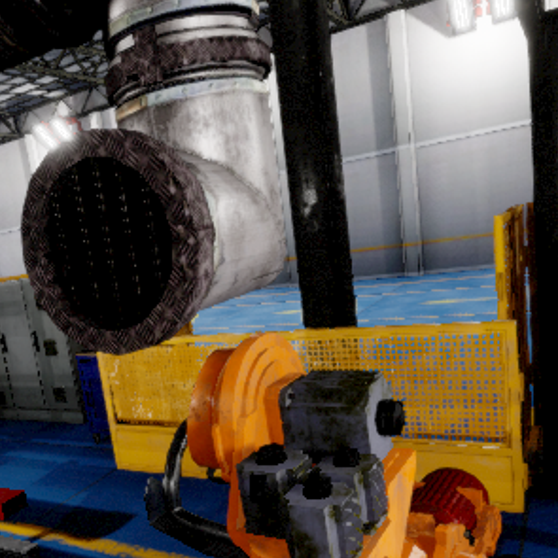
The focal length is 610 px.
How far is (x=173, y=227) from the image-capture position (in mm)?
1474

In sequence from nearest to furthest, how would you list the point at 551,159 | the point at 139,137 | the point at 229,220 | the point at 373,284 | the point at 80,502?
1. the point at 139,137
2. the point at 229,220
3. the point at 551,159
4. the point at 80,502
5. the point at 373,284

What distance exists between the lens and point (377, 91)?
69.7 feet

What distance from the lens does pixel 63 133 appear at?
25378 mm

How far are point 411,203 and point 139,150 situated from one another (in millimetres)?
20101

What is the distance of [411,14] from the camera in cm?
2062

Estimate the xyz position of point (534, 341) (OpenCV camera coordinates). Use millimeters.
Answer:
(2453, 681, 6675)

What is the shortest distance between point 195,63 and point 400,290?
16.9 meters

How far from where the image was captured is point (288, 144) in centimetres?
625

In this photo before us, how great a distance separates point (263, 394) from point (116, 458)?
5594 millimetres

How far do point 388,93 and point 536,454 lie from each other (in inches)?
661

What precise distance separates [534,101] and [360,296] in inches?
528

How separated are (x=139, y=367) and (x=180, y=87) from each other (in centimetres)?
477

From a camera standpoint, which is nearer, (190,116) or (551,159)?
(190,116)

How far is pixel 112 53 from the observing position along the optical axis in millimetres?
1937

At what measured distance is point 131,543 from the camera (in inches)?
186

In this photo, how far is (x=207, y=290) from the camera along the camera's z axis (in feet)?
5.14

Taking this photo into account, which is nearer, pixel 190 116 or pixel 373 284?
pixel 190 116

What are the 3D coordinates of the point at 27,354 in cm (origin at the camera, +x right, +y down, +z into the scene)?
(-380, 113, 854)

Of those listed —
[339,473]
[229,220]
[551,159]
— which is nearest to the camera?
[339,473]

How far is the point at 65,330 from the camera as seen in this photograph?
166cm

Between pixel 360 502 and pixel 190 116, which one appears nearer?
pixel 360 502

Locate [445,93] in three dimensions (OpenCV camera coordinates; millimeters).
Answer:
(4665, -5368, 20520)
